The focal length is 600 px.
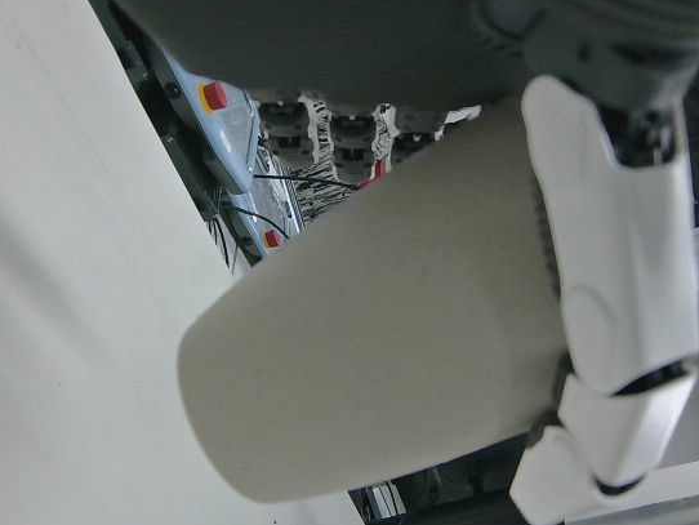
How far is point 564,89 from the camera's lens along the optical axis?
0.073 metres

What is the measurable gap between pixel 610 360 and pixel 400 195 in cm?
5.0

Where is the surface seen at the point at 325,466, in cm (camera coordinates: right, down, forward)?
(-0.5, 4.3, 12.7)

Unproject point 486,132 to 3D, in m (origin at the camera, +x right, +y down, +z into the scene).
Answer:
(0.025, -0.024, 0.110)

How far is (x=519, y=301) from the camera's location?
0.103 metres

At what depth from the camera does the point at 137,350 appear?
404mm

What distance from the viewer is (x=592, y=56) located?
6.8 cm

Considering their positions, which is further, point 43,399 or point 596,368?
point 43,399

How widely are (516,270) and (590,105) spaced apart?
0.125ft

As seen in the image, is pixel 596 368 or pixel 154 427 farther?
pixel 154 427

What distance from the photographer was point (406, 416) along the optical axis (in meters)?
0.115

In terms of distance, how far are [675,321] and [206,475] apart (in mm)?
437

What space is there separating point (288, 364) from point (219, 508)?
0.394 metres

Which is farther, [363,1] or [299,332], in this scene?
[299,332]

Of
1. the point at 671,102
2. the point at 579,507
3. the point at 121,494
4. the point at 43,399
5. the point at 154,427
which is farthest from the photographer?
the point at 154,427

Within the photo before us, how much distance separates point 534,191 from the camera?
0.101 meters

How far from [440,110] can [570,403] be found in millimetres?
52

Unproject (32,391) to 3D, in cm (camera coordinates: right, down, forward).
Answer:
(-15.7, 6.4, 29.8)

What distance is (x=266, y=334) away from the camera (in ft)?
0.406

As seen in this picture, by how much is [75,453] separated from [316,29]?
1.006 feet

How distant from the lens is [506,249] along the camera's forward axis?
103 mm

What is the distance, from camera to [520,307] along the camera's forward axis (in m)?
0.103

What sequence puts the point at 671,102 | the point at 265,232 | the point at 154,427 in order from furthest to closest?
1. the point at 265,232
2. the point at 154,427
3. the point at 671,102
